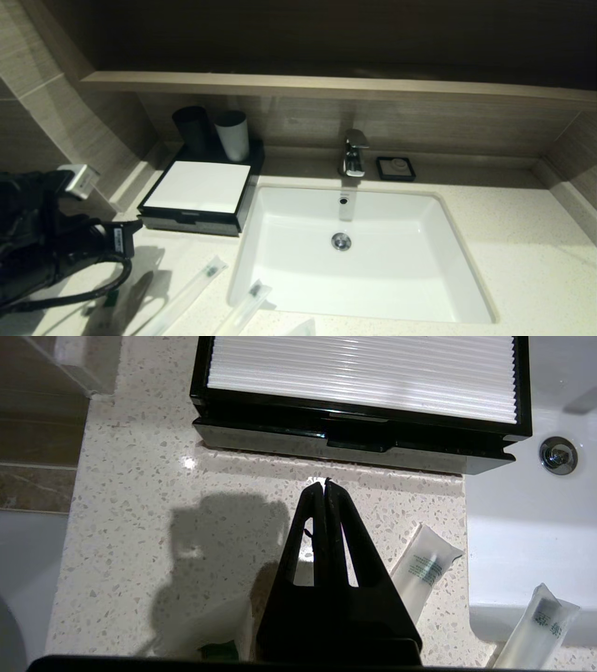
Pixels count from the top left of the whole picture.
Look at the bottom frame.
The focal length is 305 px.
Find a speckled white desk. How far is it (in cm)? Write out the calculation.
Location: (139, 490)
Opposite edges: (74, 493), (465, 505)
Span in the image = sqrt((465 - 74)**2 + (505 - 493)**2) = 391 px
True span ~ 30.6 cm
Depth = focal length * true span / span in the image = 305 * 30.6 / 391 = 23.9 cm
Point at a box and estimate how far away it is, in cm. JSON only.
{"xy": [359, 436], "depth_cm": 19.9}
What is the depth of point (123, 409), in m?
0.243
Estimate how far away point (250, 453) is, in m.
0.243
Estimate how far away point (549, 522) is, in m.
0.420
